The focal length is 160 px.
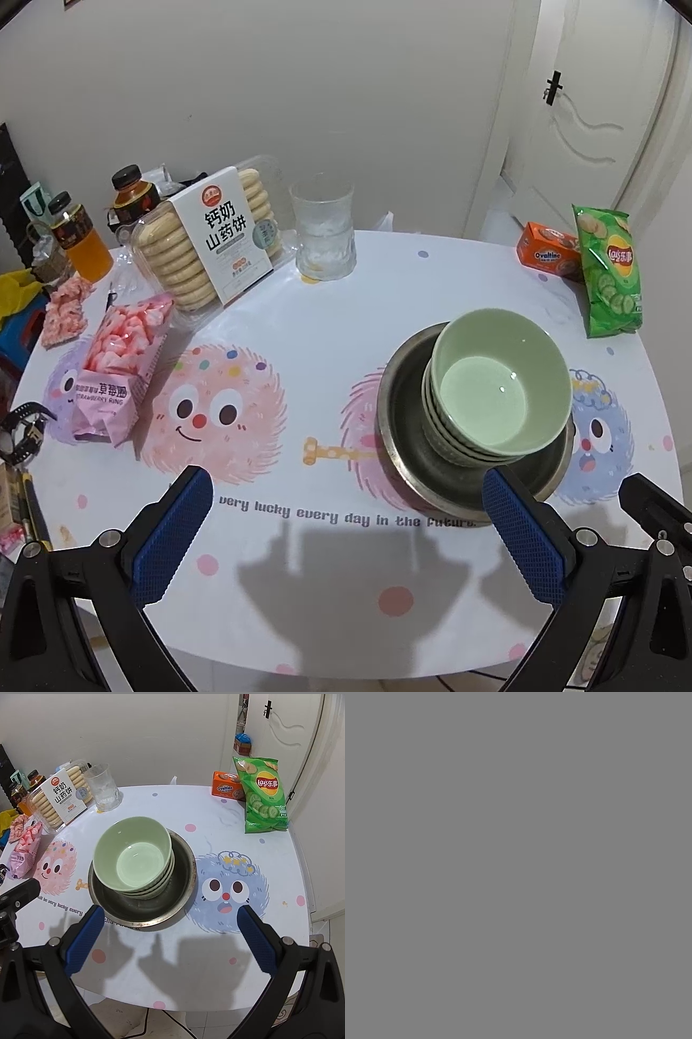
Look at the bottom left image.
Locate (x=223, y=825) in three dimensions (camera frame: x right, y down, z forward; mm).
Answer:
(118, -95, 357)

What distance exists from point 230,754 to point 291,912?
92.9cm

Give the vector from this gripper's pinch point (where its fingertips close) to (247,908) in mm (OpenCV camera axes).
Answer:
(52, -3, -30)

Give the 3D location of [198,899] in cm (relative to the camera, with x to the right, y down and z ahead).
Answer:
(4.5, 5.9, 28.4)

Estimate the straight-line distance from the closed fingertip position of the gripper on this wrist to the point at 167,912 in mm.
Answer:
101

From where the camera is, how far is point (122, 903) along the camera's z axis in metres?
0.278

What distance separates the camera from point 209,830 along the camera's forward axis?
352 millimetres

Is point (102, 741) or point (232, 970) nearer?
point (232, 970)

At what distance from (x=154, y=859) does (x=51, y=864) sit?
0.954 ft

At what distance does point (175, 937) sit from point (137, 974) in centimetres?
9.5

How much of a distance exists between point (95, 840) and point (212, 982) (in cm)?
38.5

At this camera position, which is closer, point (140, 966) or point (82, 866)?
point (140, 966)

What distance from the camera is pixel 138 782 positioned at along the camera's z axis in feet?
3.348

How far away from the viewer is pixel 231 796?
1.277ft

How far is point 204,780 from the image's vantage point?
96.7cm

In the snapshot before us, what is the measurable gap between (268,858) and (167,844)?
23.3 cm

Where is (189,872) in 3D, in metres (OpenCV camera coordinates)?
(0.026, 0.009, 0.252)

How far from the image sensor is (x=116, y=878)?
0.244m

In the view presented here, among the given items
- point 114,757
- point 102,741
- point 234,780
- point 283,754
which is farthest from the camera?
point 283,754

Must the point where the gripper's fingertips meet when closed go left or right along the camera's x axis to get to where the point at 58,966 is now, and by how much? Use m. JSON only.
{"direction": "left", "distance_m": 0.048}

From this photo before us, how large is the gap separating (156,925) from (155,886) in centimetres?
8.9

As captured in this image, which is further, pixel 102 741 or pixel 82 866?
pixel 102 741

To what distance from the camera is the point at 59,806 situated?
343 millimetres

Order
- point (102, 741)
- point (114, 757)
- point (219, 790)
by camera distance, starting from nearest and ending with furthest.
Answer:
1. point (219, 790)
2. point (102, 741)
3. point (114, 757)

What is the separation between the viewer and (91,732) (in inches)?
25.52

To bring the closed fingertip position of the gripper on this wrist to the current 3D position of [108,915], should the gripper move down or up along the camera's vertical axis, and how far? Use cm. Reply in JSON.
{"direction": "down", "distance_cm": 4.1}

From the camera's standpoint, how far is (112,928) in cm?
26.5
